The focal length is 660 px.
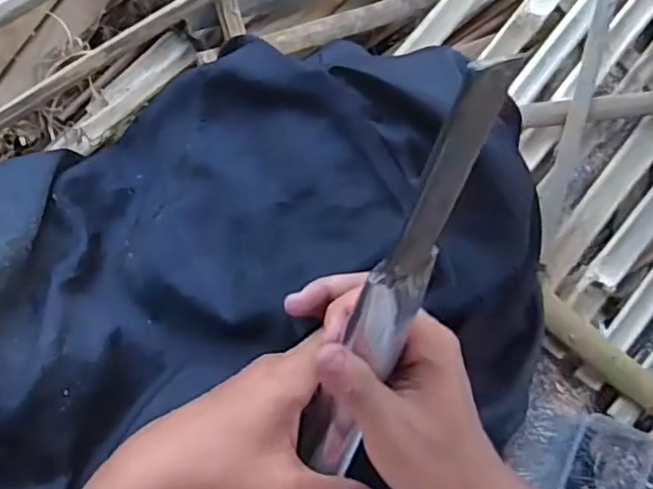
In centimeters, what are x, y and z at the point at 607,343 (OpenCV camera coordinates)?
(26.6, 9.4, 66.8)

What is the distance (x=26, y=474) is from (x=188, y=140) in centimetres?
25.8

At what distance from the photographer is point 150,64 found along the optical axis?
0.565m

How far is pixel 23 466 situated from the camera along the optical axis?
15.48 inches

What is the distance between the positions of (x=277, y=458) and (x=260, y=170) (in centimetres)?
20.9

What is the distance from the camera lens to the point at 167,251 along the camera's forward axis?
47.9 centimetres

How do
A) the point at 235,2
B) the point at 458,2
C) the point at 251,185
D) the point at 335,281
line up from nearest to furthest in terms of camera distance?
the point at 335,281
the point at 251,185
the point at 235,2
the point at 458,2

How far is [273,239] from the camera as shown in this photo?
44.2 centimetres

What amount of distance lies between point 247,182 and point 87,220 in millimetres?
149

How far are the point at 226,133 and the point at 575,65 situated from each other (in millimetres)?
360

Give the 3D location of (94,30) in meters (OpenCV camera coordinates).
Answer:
(-0.208, -0.191, 0.559)

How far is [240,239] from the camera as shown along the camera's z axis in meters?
0.454

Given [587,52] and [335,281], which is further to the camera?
[587,52]

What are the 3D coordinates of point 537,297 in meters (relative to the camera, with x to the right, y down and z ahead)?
(0.149, 0.038, 0.494)

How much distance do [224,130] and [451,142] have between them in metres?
0.268

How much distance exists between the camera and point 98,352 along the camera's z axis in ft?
1.477

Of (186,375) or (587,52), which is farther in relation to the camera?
(587,52)

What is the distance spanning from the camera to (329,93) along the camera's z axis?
0.439 metres

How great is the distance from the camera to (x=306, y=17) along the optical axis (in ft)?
2.015

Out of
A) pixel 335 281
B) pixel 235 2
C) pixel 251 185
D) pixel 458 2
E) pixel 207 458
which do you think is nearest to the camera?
pixel 207 458

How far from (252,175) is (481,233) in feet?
0.523

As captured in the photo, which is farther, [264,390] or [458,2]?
[458,2]

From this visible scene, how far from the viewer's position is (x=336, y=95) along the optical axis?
1.434ft
